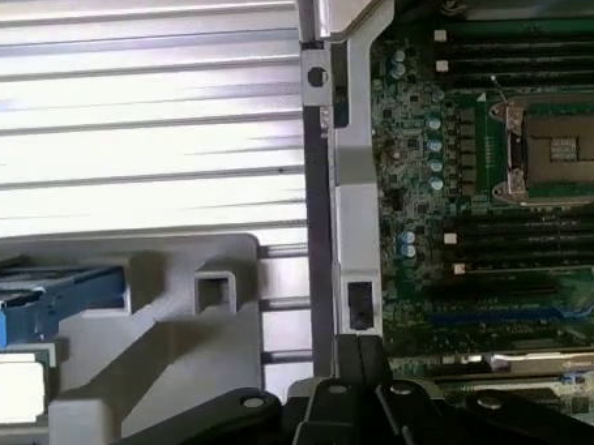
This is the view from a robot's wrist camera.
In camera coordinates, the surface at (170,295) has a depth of 38.3 centimeters.
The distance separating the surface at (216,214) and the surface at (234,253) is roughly 3.2 centimeters.
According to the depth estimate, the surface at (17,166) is 38.2 centimeters from the camera.
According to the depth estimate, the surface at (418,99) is 35.1 centimeters from the camera.
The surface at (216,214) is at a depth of 37.9 centimeters.
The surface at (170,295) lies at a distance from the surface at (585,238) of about 29.6 centimeters.
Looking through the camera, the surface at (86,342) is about 38.2 centimeters away.
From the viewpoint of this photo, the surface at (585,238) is 34.5 centimeters away.
